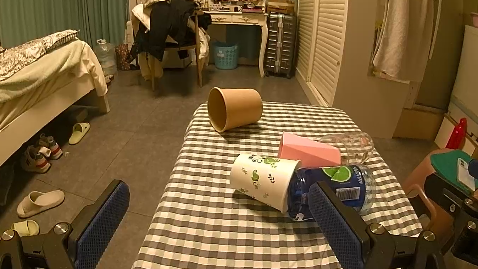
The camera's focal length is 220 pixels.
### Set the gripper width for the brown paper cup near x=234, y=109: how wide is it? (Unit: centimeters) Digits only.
7.5

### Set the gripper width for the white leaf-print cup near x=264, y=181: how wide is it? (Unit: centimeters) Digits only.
5.6

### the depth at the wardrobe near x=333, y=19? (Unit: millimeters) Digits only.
1270

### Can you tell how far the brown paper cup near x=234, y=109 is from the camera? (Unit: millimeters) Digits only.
404

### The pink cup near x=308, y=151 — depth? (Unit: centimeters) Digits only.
29.1

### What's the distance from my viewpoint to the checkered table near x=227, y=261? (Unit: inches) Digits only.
7.9

